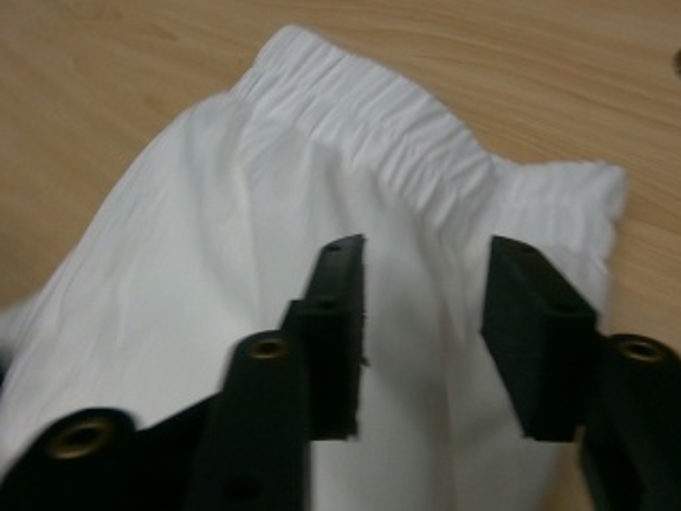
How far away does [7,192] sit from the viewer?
0.27 m

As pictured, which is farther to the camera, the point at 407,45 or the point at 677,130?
the point at 407,45

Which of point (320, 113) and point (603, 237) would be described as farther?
point (320, 113)

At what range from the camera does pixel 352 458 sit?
120 millimetres

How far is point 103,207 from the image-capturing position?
0.24 m

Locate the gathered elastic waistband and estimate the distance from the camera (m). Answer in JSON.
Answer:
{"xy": [377, 118], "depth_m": 0.226}

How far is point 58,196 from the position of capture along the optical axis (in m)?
0.26

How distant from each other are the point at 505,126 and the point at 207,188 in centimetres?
14.6

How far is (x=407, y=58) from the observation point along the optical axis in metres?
0.26

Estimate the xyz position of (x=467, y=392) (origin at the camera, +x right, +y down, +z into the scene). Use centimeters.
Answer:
(4.2, 4.6, 15.0)

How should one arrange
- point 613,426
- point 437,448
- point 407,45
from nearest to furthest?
point 613,426 → point 437,448 → point 407,45

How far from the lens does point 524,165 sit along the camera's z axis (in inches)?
7.95

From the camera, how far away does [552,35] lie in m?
0.25

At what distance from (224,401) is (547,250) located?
0.15 metres

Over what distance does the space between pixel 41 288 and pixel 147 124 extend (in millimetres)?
109

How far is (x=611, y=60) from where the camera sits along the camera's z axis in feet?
0.75

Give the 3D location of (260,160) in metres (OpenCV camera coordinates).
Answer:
(-0.038, -0.046, 0.227)

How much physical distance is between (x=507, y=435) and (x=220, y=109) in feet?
0.71
